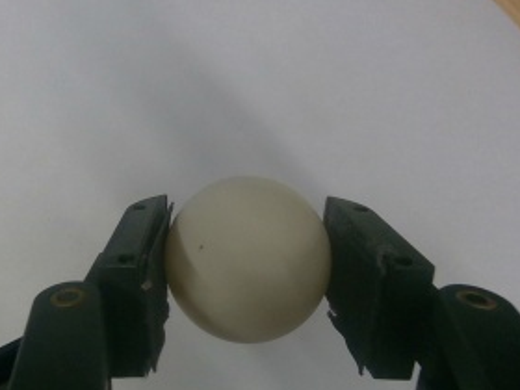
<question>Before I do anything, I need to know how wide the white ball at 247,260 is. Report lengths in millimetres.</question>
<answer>35</answer>
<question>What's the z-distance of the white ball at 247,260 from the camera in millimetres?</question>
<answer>80</answer>
